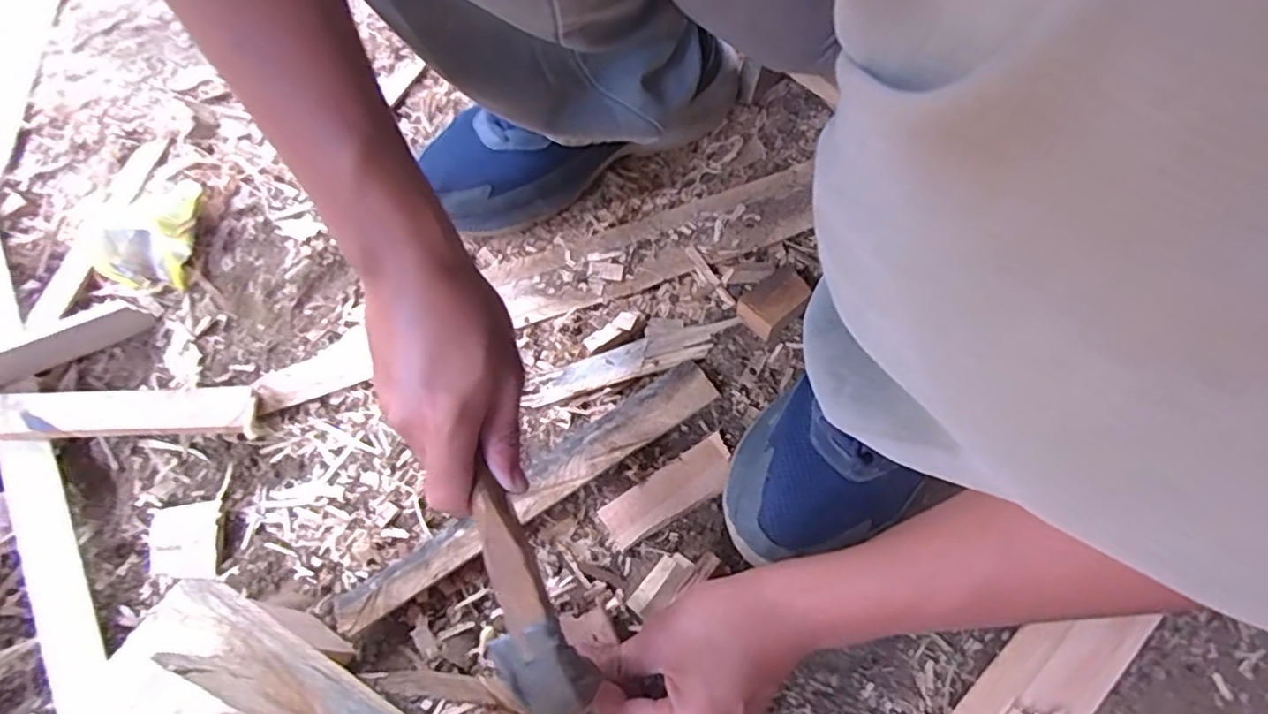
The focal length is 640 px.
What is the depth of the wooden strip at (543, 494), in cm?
43.6
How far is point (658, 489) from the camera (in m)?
0.44
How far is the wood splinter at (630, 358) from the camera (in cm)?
48.3
